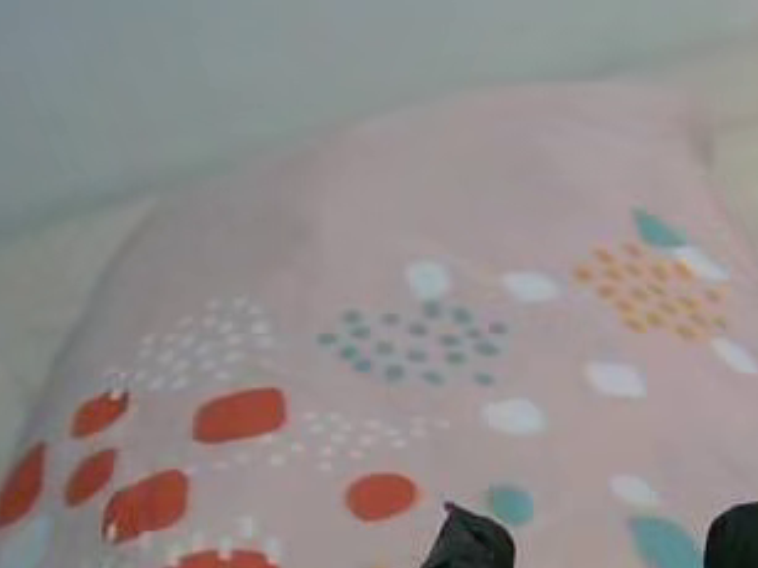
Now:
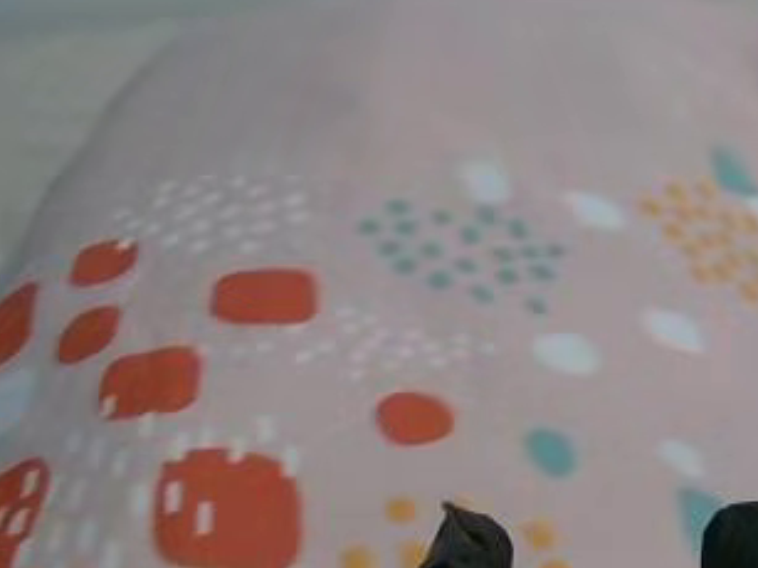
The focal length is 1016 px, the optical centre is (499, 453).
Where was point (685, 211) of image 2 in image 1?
[616, 271]
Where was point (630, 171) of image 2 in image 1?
[562, 246]
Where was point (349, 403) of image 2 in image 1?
[321, 493]
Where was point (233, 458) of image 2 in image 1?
[222, 556]
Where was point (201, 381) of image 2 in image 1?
[189, 497]
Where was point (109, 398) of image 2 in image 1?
[112, 526]
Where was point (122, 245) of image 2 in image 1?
[114, 396]
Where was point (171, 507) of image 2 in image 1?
out of view
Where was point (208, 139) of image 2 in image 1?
[183, 289]
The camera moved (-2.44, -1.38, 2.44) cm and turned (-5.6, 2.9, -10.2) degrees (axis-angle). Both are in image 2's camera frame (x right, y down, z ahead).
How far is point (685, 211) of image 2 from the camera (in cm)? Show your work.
Match in image 1: (616, 271)
Lens distortion: small
Corrected for the turn = (616, 271) rotated by (5.6, -2.9, 10.2) degrees = (606, 188)
Parallax in x = 606 - 685 = -79 px
Pixels from centre = 606 - 499 = 107 px
Depth = (focal length * move right - pixels from centre * move ahead) / parallax = (1016 * (-2.44) - 107 * 2.44) / (-79) = (-2479.04 - 261.08) / (-79) = -2740.12 / (-79) = 34.7 cm
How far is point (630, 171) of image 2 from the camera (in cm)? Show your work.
Match in image 1: (562, 246)
Lens distortion: small
Corrected for the turn = (562, 246) rotated by (5.6, -2.9, 10.2) degrees = (557, 152)
Parallax in x = 557 - 630 = -73 px
Pixels from centre = 557 - 499 = 58 px
Depth = (focal length * move right - pixels from centre * move ahead) / parallax = (1016 * (-2.44) - 58 * 2.44) / (-73) = (-2479.04 - 141.52) / (-73) = -2620.56 / (-73) = 35.9 cm
